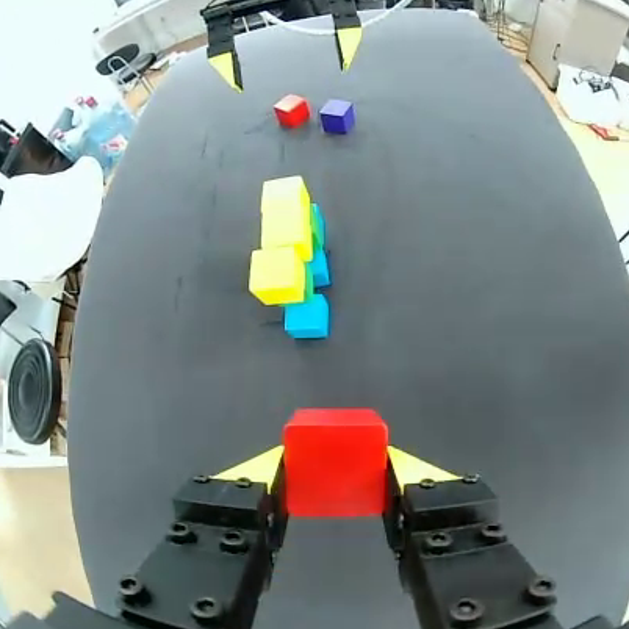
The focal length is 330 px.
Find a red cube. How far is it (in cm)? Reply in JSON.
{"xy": [335, 445], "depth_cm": 9.3}
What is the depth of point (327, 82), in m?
0.388
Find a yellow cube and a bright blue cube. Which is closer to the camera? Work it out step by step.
Yellow cube: at (276, 268), depth ≈ 21.6 cm
Bright blue cube: at (307, 319), depth ≈ 26.5 cm
Compare the depths: 21.6 < 26.5
Answer: yellow cube
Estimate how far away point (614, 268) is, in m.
0.260
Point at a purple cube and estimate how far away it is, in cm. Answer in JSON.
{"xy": [338, 111], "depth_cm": 32.5}
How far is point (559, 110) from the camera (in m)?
1.211
